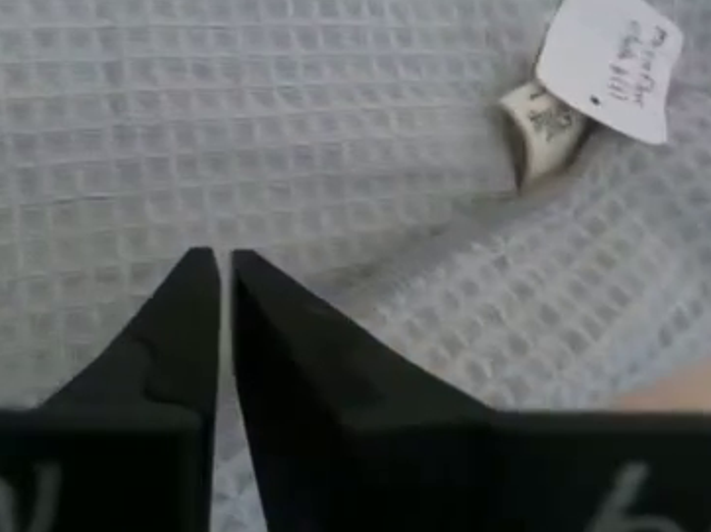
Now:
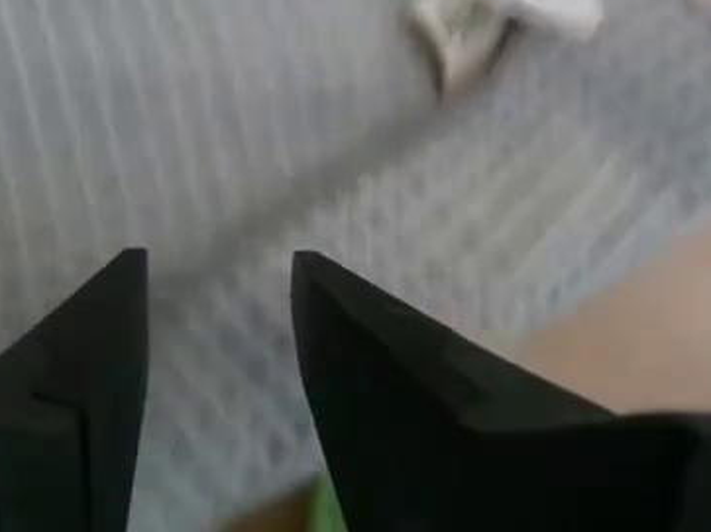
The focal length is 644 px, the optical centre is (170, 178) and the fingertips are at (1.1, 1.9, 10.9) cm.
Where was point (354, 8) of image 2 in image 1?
[449, 101]
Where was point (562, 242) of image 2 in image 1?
[631, 331]
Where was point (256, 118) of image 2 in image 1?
[359, 188]
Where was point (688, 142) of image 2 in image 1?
out of view
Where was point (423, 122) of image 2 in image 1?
[505, 208]
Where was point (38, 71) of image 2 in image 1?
[182, 129]
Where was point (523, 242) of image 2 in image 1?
[596, 327]
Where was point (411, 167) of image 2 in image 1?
[495, 247]
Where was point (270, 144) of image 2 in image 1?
[370, 212]
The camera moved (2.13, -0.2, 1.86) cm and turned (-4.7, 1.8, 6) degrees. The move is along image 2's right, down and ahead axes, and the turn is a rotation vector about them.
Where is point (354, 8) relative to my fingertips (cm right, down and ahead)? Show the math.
Same point in image 1: (449, 101)
Lens distortion: small
With the camera's turn undone = (449, 101) rotated by (4.7, -1.8, -6) degrees = (417, 20)
Shift in x = 417 - 354 = 63 px
Pixels from centre = 417 - 170 = 247 px
Depth = (focal length * move right - pixels from centre * move ahead) / shift = (644 * 2.13 - 247 * 1.86) / 63 = (1371.72 - 459.42) / 63 = 912.3 / 63 = 14.5 cm
Right of the camera = (x - centre x) * depth / focal length = (354 - 170) * 14.5 / 644 = 4.1 cm
Down from the camera = (y - centre y) * depth / focal length = (8 - 178) * 14.5 / 644 = -3.8 cm
From the fingertips = (right, down, depth) - fingertips = (4.1, -3.8, 14.5) - (1.1, 1.9, 10.9) = (3.0, -5.7, 3.6) cm
Between the fingers? no
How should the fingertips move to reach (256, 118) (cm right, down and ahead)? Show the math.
Same point in image 1: (359, 188)
Lens distortion: small
With the camera's turn undone = (359, 188) rotated by (4.7, -1.8, -6) degrees = (335, 117)
Shift in x = 335 - 256 = 79 px
Pixels from centre = 335 - 170 = 165 px
Depth = (focal length * move right - pixels from centre * move ahead) / shift = (644 * 2.13 - 165 * 1.86) / 79 = (1371.72 - 306.9) / 79 = 1064.82 / 79 = 13.5 cm
Right of the camera = (x - centre x) * depth / focal length = (256 - 170) * 13.5 / 644 = 1.8 cm
Down from the camera = (y - centre y) * depth / focal length = (118 - 178) * 13.5 / 644 = -1.3 cm
From the fingertips = (right, down, depth) - fingertips = (1.8, -1.3, 13.5) - (1.1, 1.9, 10.9) = (0.7, -3.2, 2.6) cm
Between the fingers? no
